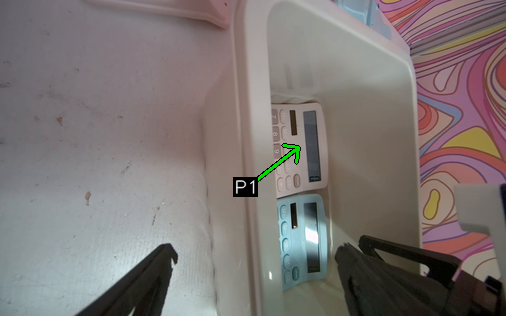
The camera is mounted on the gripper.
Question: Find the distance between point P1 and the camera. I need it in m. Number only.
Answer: 0.244

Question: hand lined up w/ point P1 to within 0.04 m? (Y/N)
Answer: N

